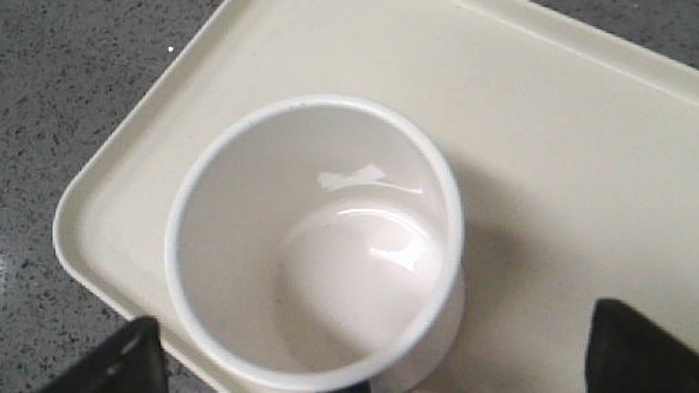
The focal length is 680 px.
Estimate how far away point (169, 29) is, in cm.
36.7
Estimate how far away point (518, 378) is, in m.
0.258
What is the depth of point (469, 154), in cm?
30.1
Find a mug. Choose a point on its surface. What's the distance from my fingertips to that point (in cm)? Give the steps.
Where the fingertips would meet: pixel (383, 359), depth ~ 11.7 cm
Mug: pixel (314, 231), depth ~ 29.4 cm
Forward = object depth - fingertip depth = 29.4 - 11.7 = 17.7 cm
Right of the fingertips ~ -2.9 cm
Down from the fingertips ~ -0.7 cm
Total distance = sqrt(forward**2 + right**2 + down**2) = sqrt(17.7**2 + (-2.9)**2 + (-0.7)**2) = 17.9 cm
